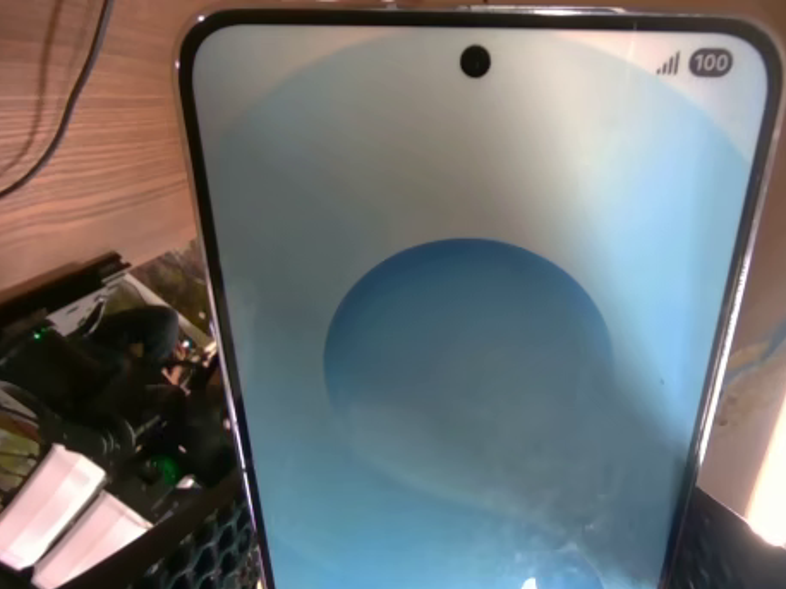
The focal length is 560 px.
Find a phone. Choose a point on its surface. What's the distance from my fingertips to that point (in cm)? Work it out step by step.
Where the fingertips would meet: pixel (461, 508), depth ≈ 9.5 cm
Phone: pixel (479, 170), depth ≈ 6.8 cm
Ahead = object depth - fingertip depth = 6.8 - 9.5 = -2.7 cm
Right of the fingertips ≈ 0.2 cm
Down from the fingertips ≈ -5.1 cm
Total distance = √(ahead² + right² + down²) = √((-2.7)² + 0.2² + (-5.1)²) = 5.8 cm
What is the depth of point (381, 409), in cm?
8.1
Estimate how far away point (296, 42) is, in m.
0.063
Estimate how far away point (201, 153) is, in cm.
6.7
